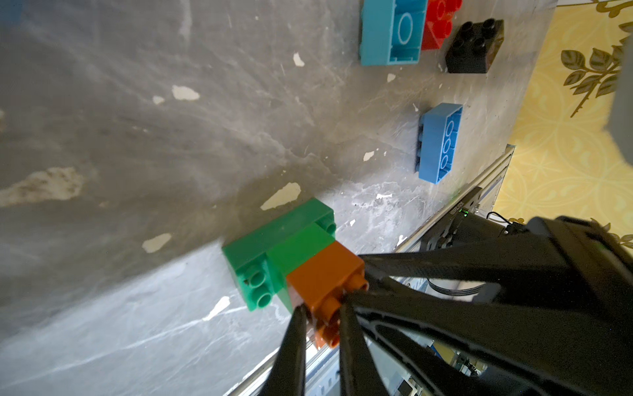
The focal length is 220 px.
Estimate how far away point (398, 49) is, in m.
0.12
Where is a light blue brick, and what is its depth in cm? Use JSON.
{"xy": [389, 30], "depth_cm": 11.0}
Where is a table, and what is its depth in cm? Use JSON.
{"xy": [137, 154], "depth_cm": 8.0}
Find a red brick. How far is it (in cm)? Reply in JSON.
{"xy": [439, 23], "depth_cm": 13.8}
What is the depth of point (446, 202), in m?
0.34
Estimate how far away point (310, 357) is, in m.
0.21
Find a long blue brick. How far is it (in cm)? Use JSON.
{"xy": [439, 144], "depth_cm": 19.6}
